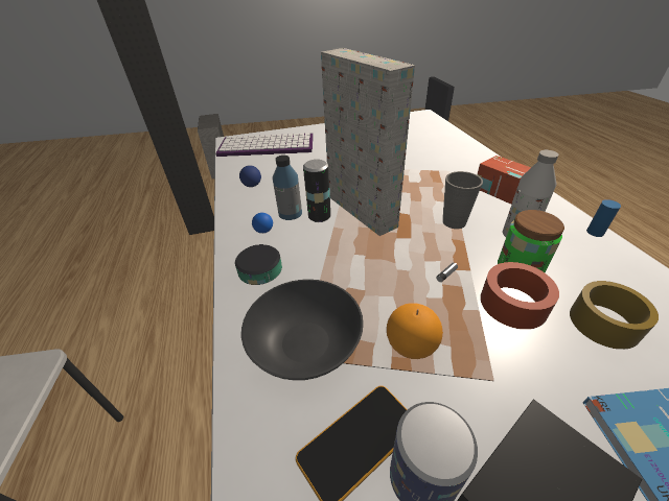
Q: Is the spot at pixel (x=571, y=334) or the ball near (x=250, y=175) the nearer one? Reply in plain English.
A: The spot at pixel (x=571, y=334) is closest.
Q: The bottle near (x=286, y=189) is it farther from camera than the spot at pixel (x=21, y=362)?
A: No.
Q: how much farther is the spot at pixel (x=398, y=76) compared to the spot at pixel (x=643, y=429)
Report lengths in inches. Reply in plain English.
A: Roughly 5.3 in.
Q: Quick one: how much further out is the keyboard near (x=266, y=144) than the spot at pixel (x=375, y=143)? Report lengths in inches. Reply in plain English.
A: The keyboard near (x=266, y=144) sits 18.6 in further back.
Q: How distant is the bottle near (x=286, y=189) from the spot at pixel (x=643, y=429)? Report lengths in inches. Reply in plain English.
A: I'd say 26.5 in.
Q: Estimate depth: the spot at pixel (x=106, y=442). Report lengths in inches. Reply in plain English.
A: 52.5 in.
